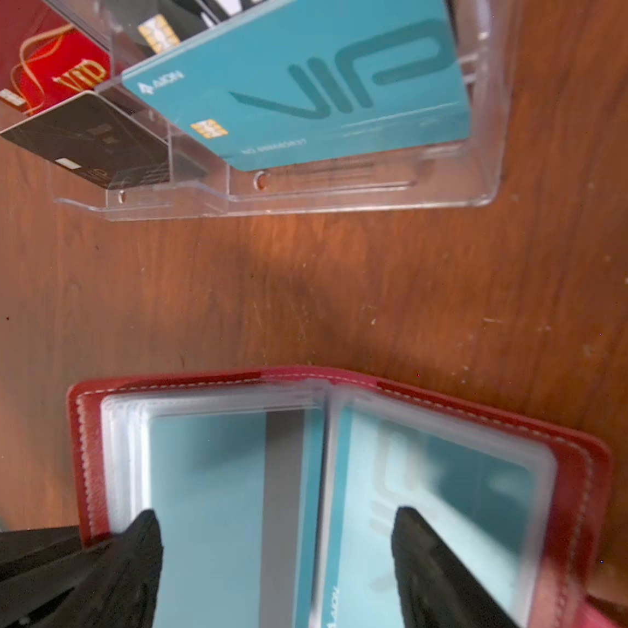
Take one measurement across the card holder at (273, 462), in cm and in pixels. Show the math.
True size ~ 14.4 cm
Edges: (80, 511), (603, 511)
Size in pixels = 603 - 80 = 523 px
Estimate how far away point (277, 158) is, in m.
0.130
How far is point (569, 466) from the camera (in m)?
0.090
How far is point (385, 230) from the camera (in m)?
0.118
